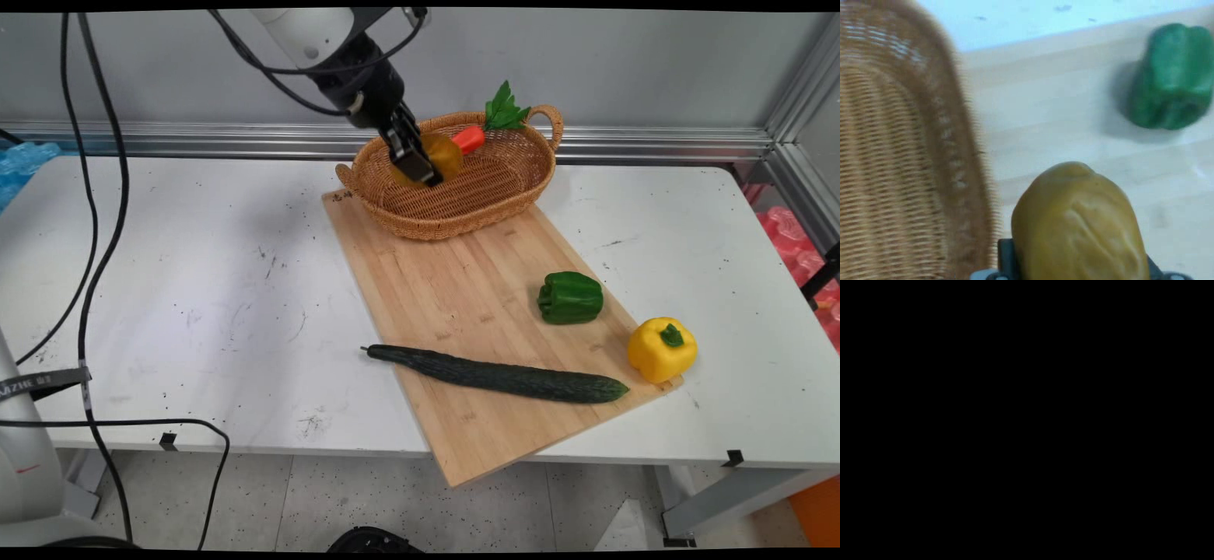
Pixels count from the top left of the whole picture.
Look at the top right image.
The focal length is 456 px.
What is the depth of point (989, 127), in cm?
42.5
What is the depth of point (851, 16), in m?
0.40
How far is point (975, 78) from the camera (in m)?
0.44
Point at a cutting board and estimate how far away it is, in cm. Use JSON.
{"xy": [1052, 113], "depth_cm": 42.8}
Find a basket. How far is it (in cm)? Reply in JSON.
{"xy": [863, 188], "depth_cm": 39.4}
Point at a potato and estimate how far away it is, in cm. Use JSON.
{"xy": [1082, 242], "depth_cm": 13.9}
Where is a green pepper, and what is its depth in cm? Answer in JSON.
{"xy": [1173, 75], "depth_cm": 37.7}
